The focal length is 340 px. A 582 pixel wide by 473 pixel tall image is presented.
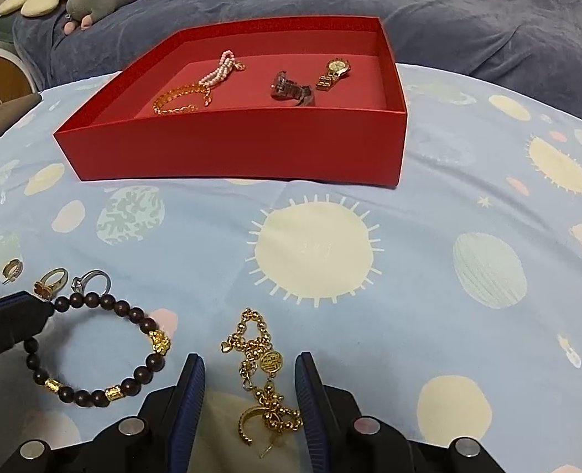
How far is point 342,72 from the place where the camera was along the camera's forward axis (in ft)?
0.973

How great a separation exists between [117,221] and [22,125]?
360 mm

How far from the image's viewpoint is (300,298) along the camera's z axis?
0.154 meters

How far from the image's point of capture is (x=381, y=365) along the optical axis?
130 millimetres

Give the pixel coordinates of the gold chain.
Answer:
(264, 383)

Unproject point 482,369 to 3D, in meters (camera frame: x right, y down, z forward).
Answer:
(0.086, 0.054, 0.123)

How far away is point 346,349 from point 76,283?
152mm

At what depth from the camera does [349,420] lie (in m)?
0.080

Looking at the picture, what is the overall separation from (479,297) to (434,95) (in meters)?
0.210

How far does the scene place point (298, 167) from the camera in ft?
0.650

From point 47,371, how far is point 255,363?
11.0 centimetres

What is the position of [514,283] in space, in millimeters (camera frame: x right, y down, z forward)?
(118, 21, 149)

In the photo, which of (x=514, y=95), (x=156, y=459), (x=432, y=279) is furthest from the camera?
(x=514, y=95)

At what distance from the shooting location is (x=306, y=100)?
25.8 cm

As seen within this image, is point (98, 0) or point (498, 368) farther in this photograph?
point (98, 0)

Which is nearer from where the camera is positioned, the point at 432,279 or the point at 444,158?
the point at 432,279

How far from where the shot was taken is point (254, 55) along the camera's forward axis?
1.203 ft

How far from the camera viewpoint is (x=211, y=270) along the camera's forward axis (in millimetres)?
168
